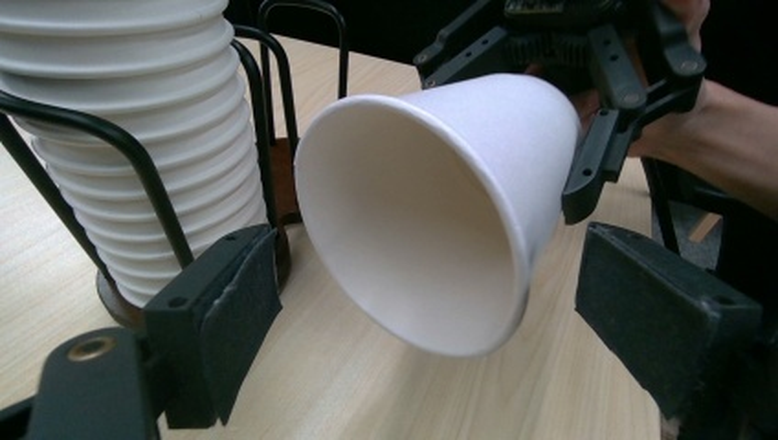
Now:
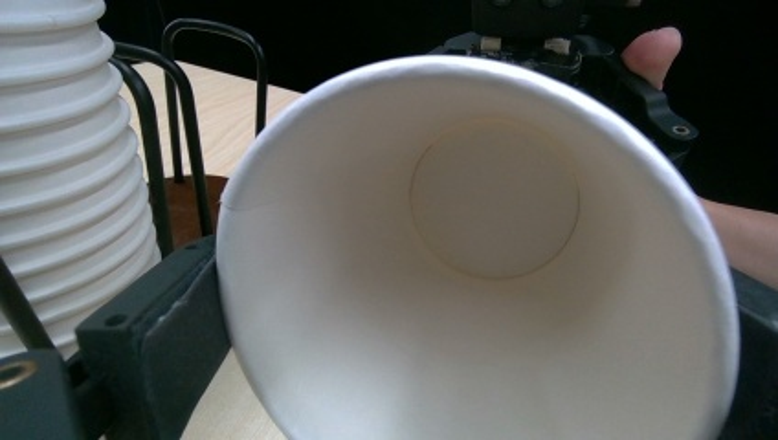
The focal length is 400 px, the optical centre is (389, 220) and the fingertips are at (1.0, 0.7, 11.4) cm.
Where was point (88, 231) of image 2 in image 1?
[217, 184]
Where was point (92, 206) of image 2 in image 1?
[219, 163]
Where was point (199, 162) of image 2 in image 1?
[293, 125]
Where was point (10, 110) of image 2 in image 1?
[167, 89]
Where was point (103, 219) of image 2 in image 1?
[226, 174]
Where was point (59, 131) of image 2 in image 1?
[198, 103]
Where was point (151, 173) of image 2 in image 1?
[258, 137]
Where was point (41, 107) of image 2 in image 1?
[186, 85]
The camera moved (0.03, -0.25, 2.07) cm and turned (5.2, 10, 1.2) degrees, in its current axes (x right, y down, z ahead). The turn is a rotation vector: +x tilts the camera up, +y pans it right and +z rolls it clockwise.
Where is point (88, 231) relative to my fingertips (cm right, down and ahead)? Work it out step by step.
In image 1: (217, 184)
Lens distortion: small
Without the rotation = (217, 184) rotated by (-5.2, -10, -1.2) degrees = (127, 223)
Disparity in x = 127 − 88 = 39 px
Pixels from centre = 127 − 389 = -262 px
Depth = (focal length × move right − pixels from centre × move ahead) / disparity = (400 × 0.03 − (-262) × 2.07) / 39 = (12 − (-542.34)) / 39 = 554.34 / 39 = 14.2 cm
Right of the camera = (x − centre x) × depth / focal length = (88 − 389) × 14.2 / 400 = -10.7 cm
Down from the camera = (y − centre y) × depth / focal length = (231 − 220) × 14.2 / 400 = 0.4 cm
From the fingertips = (right, down, depth) − fingertips = (-10.7, 0.4, 14.2) − (1.0, 0.7, 11.4) = (-11.7, -0.3, 2.8) cm
Between the fingers? no
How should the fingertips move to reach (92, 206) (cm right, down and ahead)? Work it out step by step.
In image 1: (219, 163)
Lens distortion: small
Without the rotation = (219, 163) rotated by (-5.2, -10, -1.2) degrees = (130, 201)
Disparity in x = 130 − 92 = 38 px
Pixels from centre = 130 − 389 = -259 px
Depth = (focal length × move right − pixels from centre × move ahead) / disparity = (400 × 0.03 − (-259) × 2.07) / 38 = (12 − (-536.13)) / 38 = 548.13 / 38 = 14.4 cm
Right of the camera = (x − centre x) × depth / focal length = (92 − 389) × 14.4 / 400 = -10.7 cm
Down from the camera = (y − centre y) × depth / focal length = (206 − 220) × 14.4 / 400 = -0.5 cm
From the fingertips = (right, down, depth) − fingertips = (-10.7, -0.5, 14.4) − (1.0, 0.7, 11.4) = (-11.7, -1.2, 3.0) cm
Between the fingers? no
